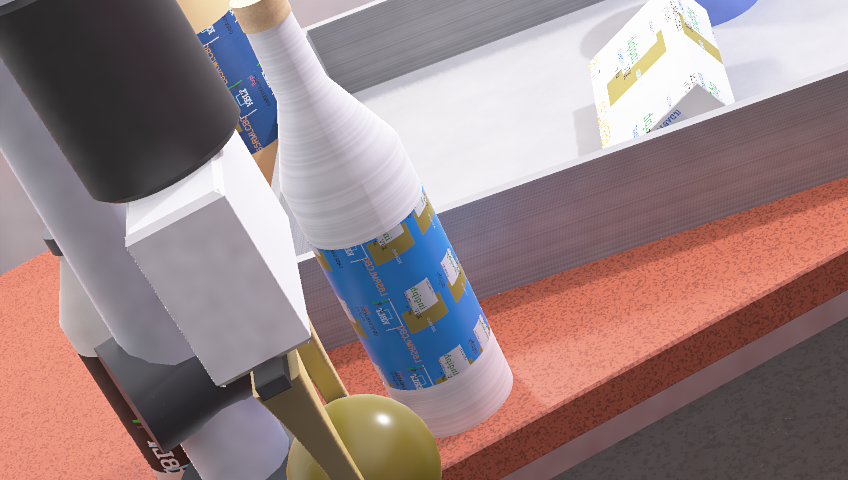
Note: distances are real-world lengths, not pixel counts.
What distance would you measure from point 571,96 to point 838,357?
0.719 metres

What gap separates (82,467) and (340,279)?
304 millimetres

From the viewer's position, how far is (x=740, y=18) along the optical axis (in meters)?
1.341

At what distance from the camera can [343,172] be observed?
0.958 m

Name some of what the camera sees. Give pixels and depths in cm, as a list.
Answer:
- box (658, 71): 118.7 cm

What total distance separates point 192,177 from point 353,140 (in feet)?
1.405

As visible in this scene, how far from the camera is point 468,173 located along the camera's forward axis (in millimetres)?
1312

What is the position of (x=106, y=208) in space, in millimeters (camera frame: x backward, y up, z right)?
(-906, 17, -170)

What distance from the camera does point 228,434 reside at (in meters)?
1.009

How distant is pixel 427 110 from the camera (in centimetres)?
143.1

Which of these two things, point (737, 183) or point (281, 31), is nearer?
point (281, 31)

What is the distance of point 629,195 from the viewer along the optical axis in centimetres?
111.9

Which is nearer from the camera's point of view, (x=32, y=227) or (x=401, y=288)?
(x=401, y=288)

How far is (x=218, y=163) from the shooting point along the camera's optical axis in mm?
539

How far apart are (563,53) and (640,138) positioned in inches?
12.89

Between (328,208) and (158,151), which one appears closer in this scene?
(158,151)

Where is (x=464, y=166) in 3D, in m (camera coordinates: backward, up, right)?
(-1.324, 0.058, 0.032)

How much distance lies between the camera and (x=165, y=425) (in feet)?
3.210
